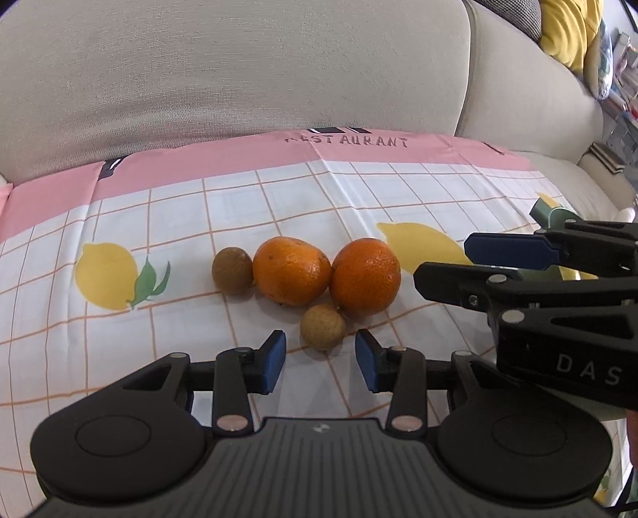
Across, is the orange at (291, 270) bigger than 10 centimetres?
No.
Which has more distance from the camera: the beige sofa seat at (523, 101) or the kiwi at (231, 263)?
The beige sofa seat.
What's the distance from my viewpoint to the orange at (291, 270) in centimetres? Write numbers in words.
Sixteen centimetres.
